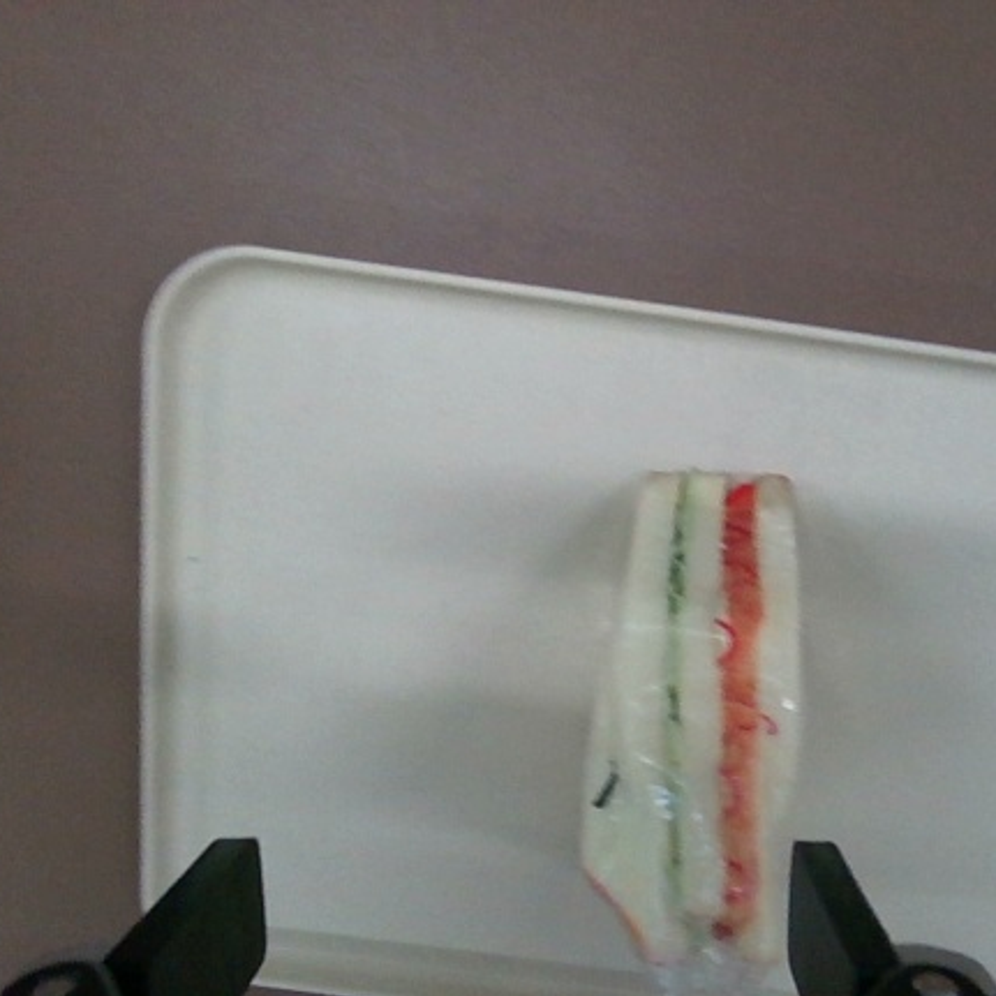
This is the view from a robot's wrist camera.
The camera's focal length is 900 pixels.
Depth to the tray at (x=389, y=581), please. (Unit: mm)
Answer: 307
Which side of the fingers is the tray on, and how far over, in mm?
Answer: 59 to the left
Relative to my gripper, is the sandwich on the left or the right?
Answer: right
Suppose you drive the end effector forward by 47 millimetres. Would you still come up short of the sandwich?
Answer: Yes.
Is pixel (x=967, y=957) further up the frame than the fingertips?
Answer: No.
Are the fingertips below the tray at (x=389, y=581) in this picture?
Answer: Yes.
